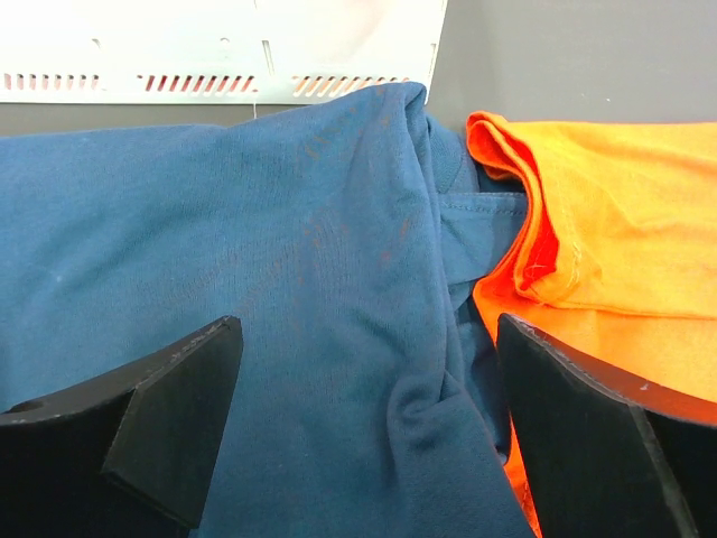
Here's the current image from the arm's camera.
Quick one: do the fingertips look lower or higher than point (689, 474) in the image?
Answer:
higher
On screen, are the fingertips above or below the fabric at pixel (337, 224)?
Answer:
below
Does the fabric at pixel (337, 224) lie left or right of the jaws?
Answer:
left
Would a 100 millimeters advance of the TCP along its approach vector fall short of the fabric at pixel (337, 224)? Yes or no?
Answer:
no
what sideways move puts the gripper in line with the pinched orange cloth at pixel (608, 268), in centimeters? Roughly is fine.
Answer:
right by 11 centimeters
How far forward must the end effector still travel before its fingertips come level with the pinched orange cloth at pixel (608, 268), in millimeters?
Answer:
44 millimeters
